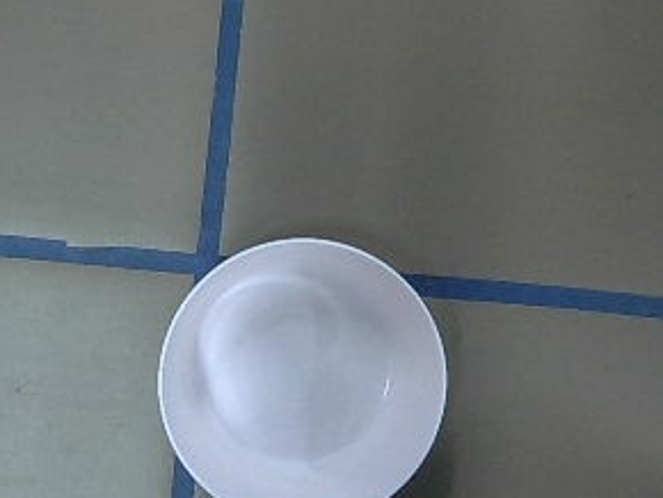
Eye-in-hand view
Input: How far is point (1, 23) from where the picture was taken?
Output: approx. 18 inches
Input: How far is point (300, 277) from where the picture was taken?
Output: approx. 19 inches
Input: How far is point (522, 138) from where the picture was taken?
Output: approx. 19 inches
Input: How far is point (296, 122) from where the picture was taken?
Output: approx. 19 inches
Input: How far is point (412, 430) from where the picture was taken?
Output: approx. 18 inches
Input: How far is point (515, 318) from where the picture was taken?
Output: approx. 19 inches
